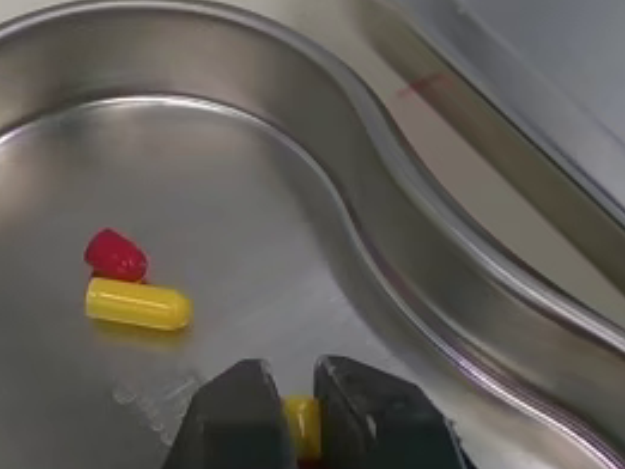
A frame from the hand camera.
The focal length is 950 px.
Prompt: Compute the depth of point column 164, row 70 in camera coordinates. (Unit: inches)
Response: 7.5 in

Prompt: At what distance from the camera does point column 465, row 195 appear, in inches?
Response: 7.5 in

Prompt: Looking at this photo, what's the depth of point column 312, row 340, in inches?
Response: 6.5 in

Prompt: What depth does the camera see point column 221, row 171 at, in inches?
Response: 7.2 in

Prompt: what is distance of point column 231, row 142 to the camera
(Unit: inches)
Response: 7.3 in

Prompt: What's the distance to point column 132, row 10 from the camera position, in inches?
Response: 7.3 in

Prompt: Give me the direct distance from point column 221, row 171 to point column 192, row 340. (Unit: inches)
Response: 1.4 in

